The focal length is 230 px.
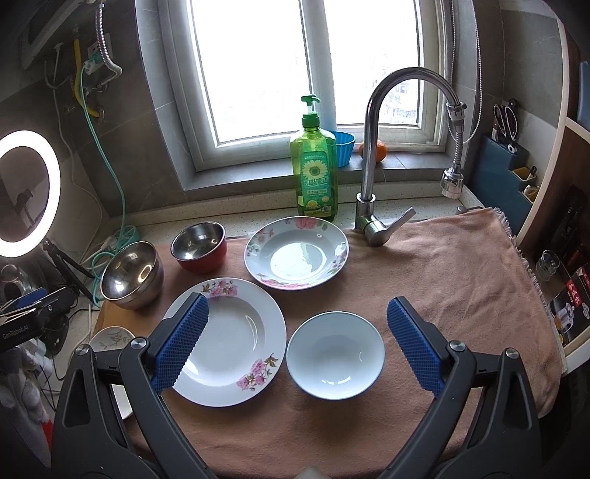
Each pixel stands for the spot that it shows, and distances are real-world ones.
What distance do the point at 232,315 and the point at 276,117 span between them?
50.4cm

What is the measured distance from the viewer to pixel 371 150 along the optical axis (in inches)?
13.02

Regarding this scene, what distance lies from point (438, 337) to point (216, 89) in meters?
0.66

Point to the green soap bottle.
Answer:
(313, 162)

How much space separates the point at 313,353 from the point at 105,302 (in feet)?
1.42

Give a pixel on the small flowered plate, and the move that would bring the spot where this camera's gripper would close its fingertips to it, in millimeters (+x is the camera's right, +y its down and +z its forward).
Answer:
[297, 252], offset (3, -1, 276)

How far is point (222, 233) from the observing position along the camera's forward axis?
0.39 m

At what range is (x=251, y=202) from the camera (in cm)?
55.8

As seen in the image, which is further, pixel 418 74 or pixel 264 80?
pixel 264 80

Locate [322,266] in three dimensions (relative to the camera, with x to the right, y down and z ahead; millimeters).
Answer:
(45, 56, 367)

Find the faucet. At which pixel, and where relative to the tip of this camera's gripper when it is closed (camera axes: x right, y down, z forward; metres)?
(368, 177), offset (0.122, -0.131, 0.233)

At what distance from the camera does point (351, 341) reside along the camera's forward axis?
0.25 metres

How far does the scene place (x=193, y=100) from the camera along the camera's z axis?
48.3 centimetres

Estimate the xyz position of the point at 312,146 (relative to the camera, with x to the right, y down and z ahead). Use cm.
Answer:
(3.1, -15.5, 38.9)

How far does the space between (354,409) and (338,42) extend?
0.73 m

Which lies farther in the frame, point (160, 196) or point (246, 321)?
point (160, 196)

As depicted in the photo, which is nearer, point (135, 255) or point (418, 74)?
point (418, 74)

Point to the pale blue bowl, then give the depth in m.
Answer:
(336,356), 0.248 m

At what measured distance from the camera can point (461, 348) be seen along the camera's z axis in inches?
2.39

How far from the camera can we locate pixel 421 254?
14.26 inches

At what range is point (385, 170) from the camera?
511 mm
